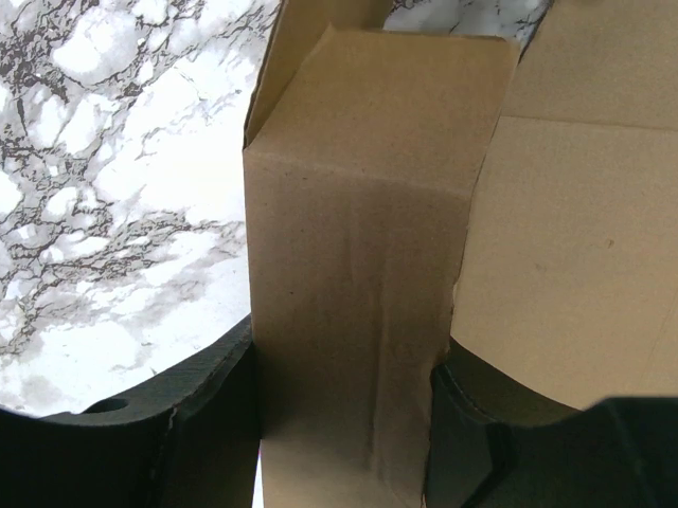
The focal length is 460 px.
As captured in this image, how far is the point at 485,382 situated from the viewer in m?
0.084

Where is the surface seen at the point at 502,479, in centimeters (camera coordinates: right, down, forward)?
(2.0, 2.8, 5.5)

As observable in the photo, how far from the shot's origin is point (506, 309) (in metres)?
0.197

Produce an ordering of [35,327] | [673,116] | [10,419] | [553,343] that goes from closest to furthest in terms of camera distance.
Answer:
[10,419]
[673,116]
[553,343]
[35,327]

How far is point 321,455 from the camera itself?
0.398ft

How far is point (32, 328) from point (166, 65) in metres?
0.169

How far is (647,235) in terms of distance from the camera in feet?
0.573

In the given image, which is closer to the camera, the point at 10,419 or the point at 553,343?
the point at 10,419

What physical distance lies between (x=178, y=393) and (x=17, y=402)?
27.3cm

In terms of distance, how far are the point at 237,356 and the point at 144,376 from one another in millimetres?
184

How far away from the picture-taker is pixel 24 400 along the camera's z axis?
0.933 ft

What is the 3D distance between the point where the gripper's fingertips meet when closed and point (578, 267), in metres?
0.106

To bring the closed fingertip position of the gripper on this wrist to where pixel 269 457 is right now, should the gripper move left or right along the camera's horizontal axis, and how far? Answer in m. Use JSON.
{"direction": "left", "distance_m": 0.020}

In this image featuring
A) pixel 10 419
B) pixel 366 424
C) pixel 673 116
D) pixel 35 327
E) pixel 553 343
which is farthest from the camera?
pixel 35 327

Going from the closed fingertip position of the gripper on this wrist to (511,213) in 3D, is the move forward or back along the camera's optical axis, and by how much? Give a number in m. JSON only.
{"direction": "forward", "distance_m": 0.031}

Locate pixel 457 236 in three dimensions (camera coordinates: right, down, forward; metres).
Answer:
(0.021, -0.003, 0.082)

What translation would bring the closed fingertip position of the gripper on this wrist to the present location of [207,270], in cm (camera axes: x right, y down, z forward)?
(-6.3, -1.3, 7.3)

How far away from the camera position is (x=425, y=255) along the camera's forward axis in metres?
0.086

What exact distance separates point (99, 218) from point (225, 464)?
0.548 feet

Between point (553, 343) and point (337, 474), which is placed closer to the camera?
point (337, 474)

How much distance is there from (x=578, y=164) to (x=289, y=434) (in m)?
0.140

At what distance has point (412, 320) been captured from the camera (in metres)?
0.094

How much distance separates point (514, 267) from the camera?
0.620ft

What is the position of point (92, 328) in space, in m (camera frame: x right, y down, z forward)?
(-0.131, 0.040, 0.250)

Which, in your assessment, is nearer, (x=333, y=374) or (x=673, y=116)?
(x=333, y=374)

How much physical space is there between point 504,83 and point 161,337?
0.214 metres

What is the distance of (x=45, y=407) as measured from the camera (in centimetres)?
28.4
